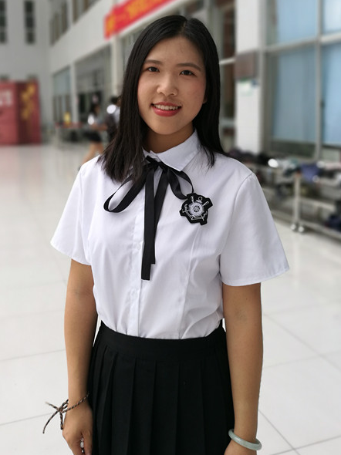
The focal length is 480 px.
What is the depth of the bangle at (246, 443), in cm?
97.5
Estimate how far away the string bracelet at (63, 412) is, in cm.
104.0
